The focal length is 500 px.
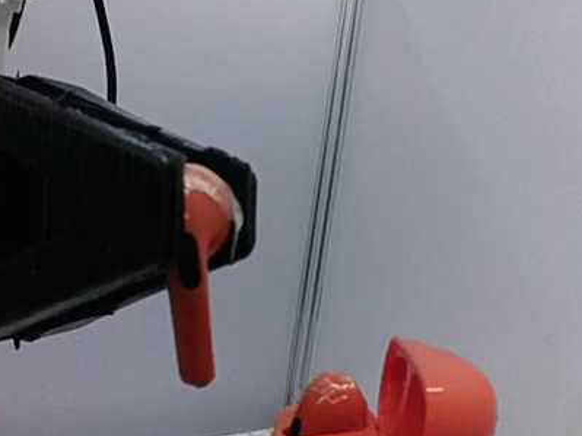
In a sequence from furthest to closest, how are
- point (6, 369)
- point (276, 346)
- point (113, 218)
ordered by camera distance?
point (276, 346), point (6, 369), point (113, 218)

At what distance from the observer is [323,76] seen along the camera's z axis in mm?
960

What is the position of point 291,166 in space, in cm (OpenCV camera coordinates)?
(0.0, -9.4, 93.0)

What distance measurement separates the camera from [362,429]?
3.21 inches

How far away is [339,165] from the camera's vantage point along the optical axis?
3.155 ft

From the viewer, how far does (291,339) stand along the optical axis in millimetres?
961

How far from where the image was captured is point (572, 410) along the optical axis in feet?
1.769

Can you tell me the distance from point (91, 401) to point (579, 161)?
2.603ft

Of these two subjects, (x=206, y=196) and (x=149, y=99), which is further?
(x=149, y=99)

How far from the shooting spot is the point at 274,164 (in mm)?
905

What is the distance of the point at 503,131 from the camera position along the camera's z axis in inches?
26.93

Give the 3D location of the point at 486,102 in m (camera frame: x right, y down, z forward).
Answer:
(0.296, -0.178, 0.714)

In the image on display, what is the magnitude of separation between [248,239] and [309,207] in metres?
0.887

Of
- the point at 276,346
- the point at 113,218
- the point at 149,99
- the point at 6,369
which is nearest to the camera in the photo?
the point at 113,218

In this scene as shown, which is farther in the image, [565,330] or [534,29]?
[534,29]

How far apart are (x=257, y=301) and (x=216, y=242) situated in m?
0.841

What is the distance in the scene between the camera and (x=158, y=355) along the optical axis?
2.571 ft

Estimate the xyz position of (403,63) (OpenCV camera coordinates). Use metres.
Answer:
(0.199, -0.279, 0.861)

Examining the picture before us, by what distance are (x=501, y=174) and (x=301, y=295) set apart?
17.92 inches

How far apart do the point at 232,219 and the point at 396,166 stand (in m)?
0.796

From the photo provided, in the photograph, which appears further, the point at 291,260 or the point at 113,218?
the point at 291,260

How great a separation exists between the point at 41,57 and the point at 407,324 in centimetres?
68.8

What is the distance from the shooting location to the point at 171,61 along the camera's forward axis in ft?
2.494
